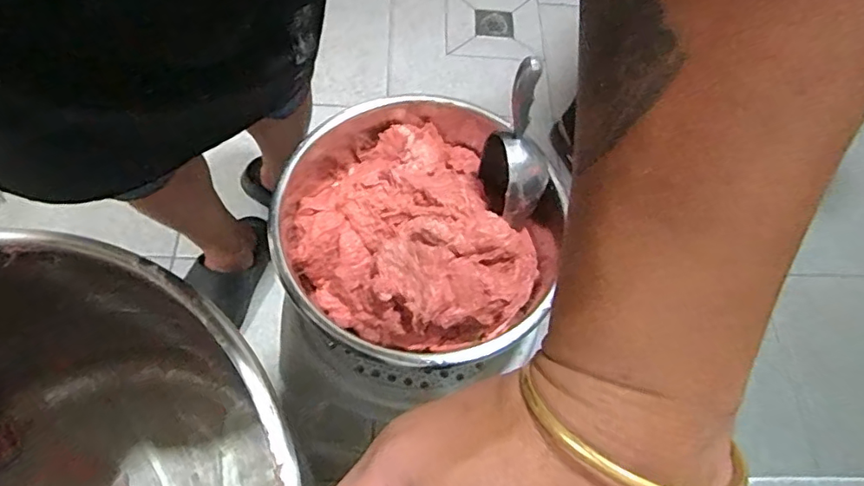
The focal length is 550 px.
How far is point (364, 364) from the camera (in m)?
0.47
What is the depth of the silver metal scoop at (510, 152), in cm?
48.3
